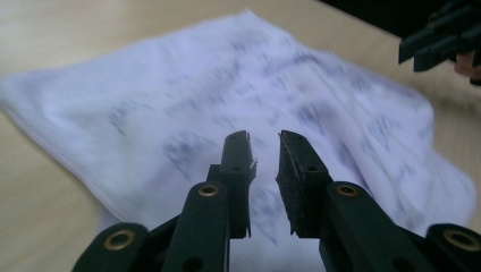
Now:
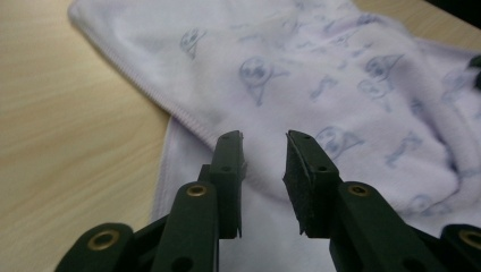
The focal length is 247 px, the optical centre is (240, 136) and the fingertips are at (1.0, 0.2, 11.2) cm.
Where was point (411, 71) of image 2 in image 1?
[336, 118]
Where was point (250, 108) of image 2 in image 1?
[178, 183]
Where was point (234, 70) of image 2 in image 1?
[166, 140]
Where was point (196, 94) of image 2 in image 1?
[124, 176]
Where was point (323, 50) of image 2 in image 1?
[260, 97]
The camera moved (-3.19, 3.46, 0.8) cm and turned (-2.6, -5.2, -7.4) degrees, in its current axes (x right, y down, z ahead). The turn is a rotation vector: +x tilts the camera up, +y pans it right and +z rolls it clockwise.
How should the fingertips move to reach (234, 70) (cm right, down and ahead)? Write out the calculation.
In image 1: (166, 140)
Lens distortion: small
With the camera's turn undone = (166, 140) rotated by (2.6, 5.2, 7.4) degrees = (191, 121)
Disparity in y = 121 - 70 = 51 px
Pixels from centre = 121 - 136 = -15 px
Depth = (focal length * move down - pixels from centre * move ahead) / disparity = (247 * 3.46 - (-15) * 0.8) / 51 = (854.62 - (-12)) / 51 = 866.62 / 51 = 17.0 cm
Right of the camera = (x - centre x) * depth / focal length = (234 - 240) * 17.0 / 247 = -0.4 cm
Down from the camera = (y - centre y) * depth / focal length = (70 - 136) * 17.0 / 247 = -4.5 cm
From the fingertips = (right, down, depth) - fingertips = (-0.4, -4.5, 17.0) - (1.0, 0.2, 11.2) = (-1.4, -4.7, 5.8) cm
Would the fingertips close on that exact spot? no
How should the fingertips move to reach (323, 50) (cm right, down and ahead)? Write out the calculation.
In image 1: (260, 97)
Lens distortion: small
With the camera's turn undone = (260, 97) rotated by (2.6, 5.2, 7.4) degrees = (289, 89)
Disparity in y = 89 - 50 = 39 px
Pixels from centre = 89 - 136 = -47 px
Depth = (focal length * move down - pixels from centre * move ahead) / disparity = (247 * 3.46 - (-47) * 0.8) / 39 = (854.62 - (-37.6)) / 39 = 892.22 / 39 = 22.9 cm
Right of the camera = (x - centre x) * depth / focal length = (323 - 240) * 22.9 / 247 = 7.7 cm
Down from the camera = (y - centre y) * depth / focal length = (50 - 136) * 22.9 / 247 = -8.0 cm
From the fingertips = (right, down, depth) - fingertips = (7.7, -8.0, 22.9) - (1.0, 0.2, 11.2) = (6.7, -8.2, 11.7) cm
Would the fingertips close on that exact spot? no
